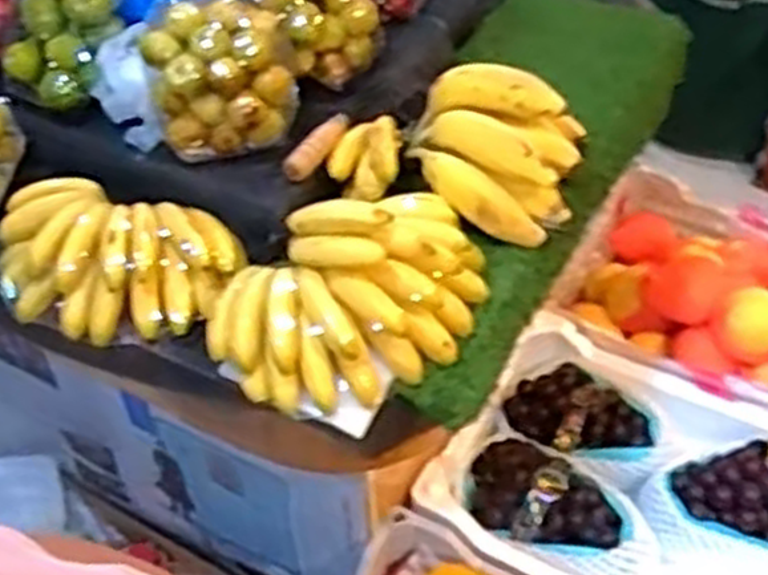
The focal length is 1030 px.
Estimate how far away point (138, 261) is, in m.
0.954
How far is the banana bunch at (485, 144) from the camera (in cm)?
101.1
